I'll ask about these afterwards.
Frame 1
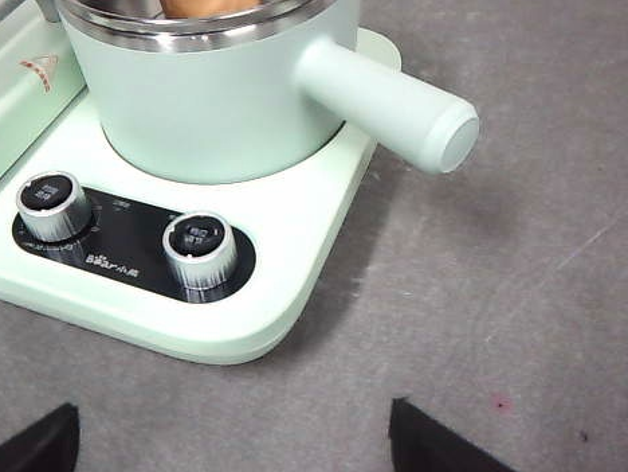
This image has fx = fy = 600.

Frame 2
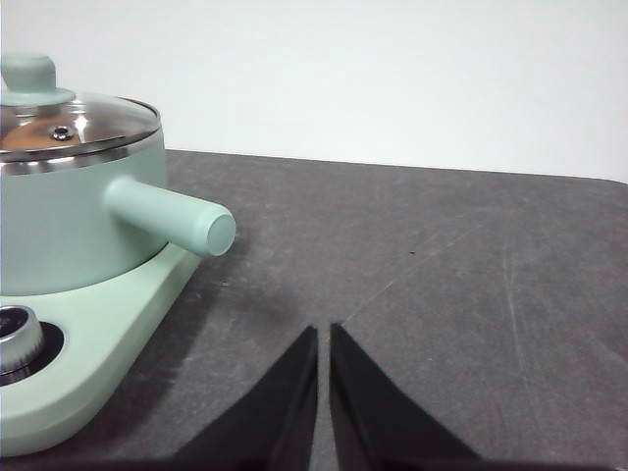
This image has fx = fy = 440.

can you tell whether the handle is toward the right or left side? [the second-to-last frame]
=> Right
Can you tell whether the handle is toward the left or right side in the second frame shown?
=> Left
